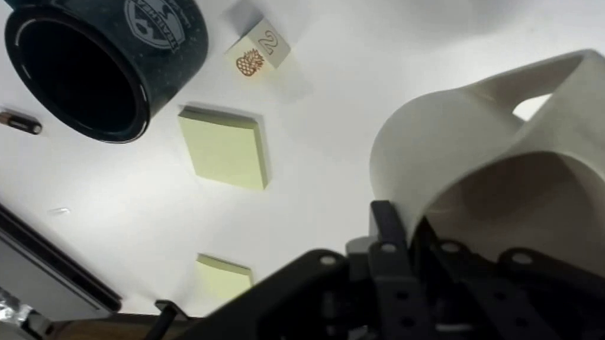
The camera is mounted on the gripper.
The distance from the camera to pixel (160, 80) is 302 millimetres.
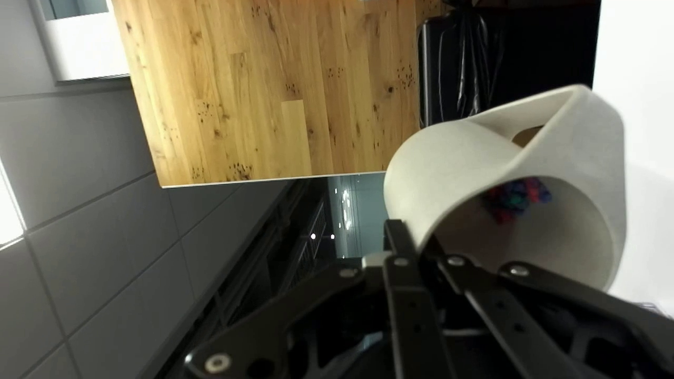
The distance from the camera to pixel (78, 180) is 2050 millimetres.
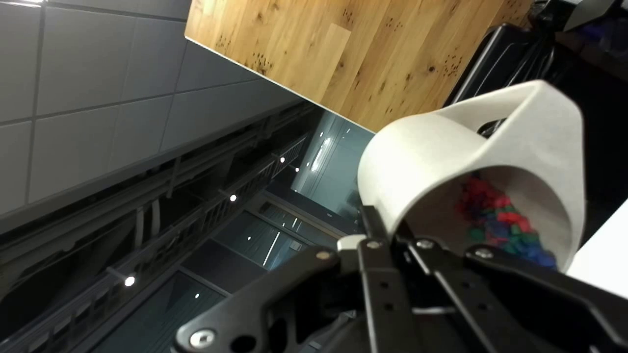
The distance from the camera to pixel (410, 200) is 139 millimetres.
